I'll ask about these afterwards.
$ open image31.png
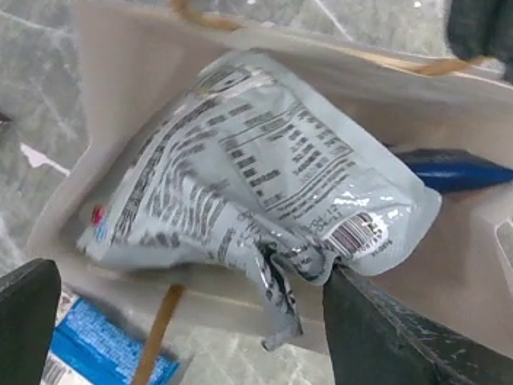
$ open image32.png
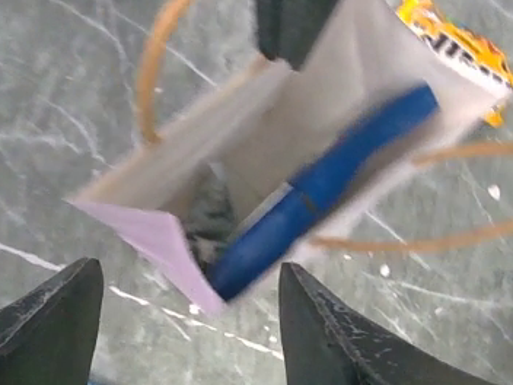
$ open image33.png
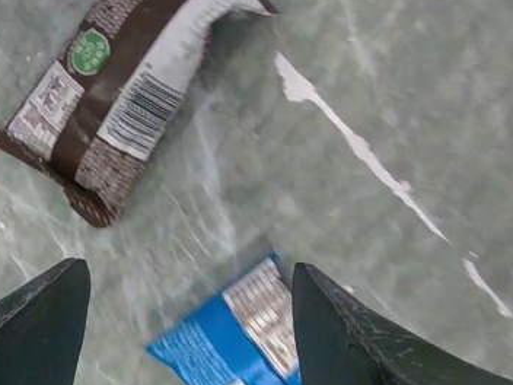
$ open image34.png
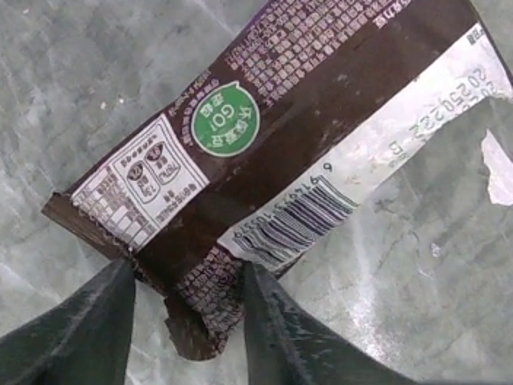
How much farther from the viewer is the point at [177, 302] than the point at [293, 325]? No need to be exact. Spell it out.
two inches
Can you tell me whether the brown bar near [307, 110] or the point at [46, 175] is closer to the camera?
the brown bar near [307, 110]
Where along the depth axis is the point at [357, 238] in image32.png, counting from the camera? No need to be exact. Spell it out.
seventeen inches
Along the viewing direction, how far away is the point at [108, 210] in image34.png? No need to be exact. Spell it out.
six inches
